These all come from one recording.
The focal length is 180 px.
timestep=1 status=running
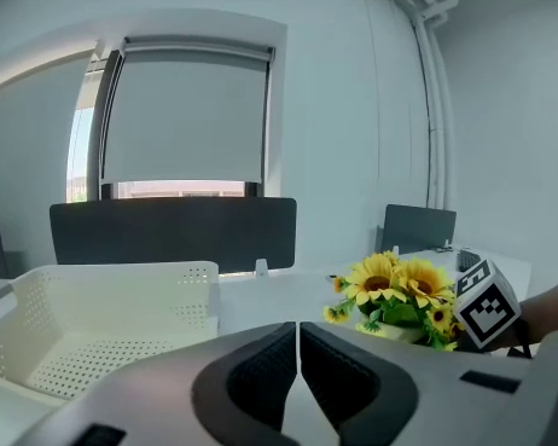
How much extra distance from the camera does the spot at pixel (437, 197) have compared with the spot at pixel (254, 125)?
15 cm
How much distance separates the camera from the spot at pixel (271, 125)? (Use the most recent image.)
75 cm
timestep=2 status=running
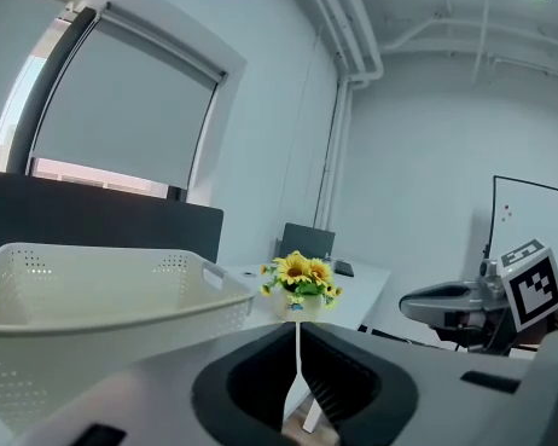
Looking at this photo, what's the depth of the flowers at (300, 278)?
40 cm
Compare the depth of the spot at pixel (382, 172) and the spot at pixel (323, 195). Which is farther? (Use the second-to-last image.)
The spot at pixel (382, 172)
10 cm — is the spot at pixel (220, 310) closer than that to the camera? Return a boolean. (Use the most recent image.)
False
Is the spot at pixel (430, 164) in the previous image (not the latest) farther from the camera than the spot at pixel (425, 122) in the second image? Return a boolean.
False
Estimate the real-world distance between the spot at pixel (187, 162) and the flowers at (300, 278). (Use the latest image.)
80 cm
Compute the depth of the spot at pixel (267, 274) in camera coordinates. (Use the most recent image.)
80 cm
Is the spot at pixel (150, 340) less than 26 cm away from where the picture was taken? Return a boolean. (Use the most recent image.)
True
